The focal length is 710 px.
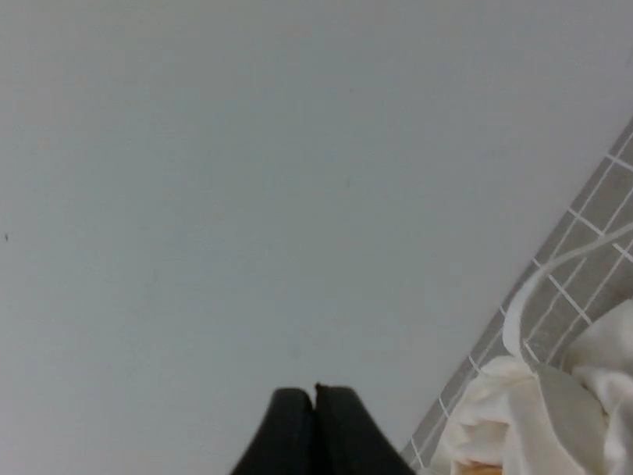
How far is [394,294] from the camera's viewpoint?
62.1 centimetres

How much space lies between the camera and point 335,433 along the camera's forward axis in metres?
0.089

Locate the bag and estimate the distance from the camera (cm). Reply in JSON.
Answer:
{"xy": [588, 416], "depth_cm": 37.2}

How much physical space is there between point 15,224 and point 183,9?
0.209m

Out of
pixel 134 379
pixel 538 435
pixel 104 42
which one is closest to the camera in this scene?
pixel 538 435

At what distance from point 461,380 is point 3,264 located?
0.401m

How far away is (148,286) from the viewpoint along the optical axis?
1.893 feet

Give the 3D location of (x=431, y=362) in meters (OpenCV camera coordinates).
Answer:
(0.105, 0.115, 0.656)

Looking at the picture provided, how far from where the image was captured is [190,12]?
0.496m

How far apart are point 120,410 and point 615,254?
424mm

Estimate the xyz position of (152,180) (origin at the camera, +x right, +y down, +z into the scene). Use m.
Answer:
(-0.127, -0.044, 0.541)

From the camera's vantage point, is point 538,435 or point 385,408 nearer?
point 538,435

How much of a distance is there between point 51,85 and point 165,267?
0.166m

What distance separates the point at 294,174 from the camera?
56.1 cm

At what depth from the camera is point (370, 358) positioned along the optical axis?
64.4 centimetres

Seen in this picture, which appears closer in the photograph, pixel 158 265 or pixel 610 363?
pixel 610 363

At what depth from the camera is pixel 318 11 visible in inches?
20.15

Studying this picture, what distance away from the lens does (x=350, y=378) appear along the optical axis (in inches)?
25.50
